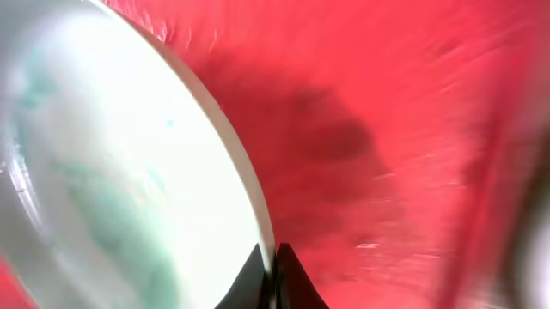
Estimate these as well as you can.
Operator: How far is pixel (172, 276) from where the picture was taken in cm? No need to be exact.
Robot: 12
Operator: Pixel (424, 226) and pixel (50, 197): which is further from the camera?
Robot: pixel (424, 226)
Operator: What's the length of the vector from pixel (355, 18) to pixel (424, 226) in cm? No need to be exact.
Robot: 13
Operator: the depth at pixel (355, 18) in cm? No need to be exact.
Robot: 15
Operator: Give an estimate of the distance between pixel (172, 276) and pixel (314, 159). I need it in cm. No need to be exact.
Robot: 10
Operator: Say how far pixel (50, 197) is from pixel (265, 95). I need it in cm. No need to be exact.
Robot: 12
